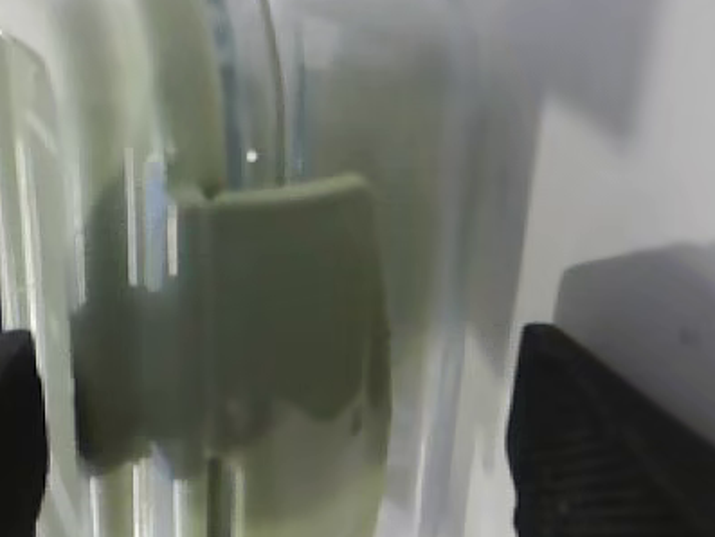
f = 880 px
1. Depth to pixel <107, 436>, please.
About 11.0cm from the camera.
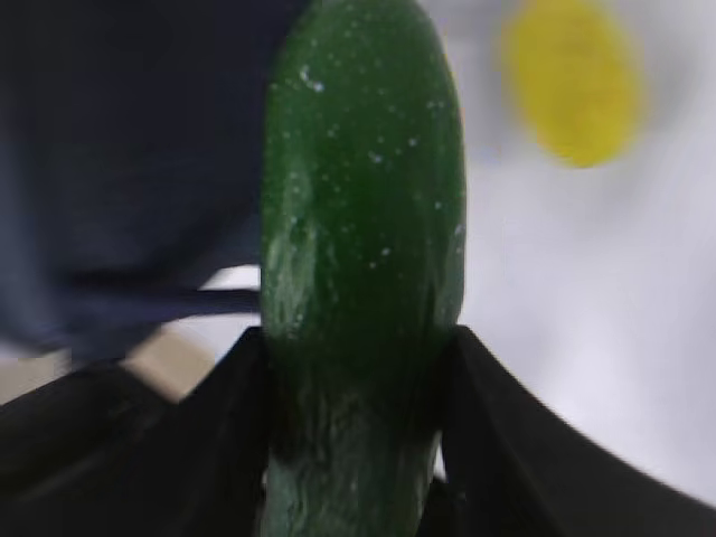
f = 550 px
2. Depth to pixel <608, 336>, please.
About 26.2cm from the camera.
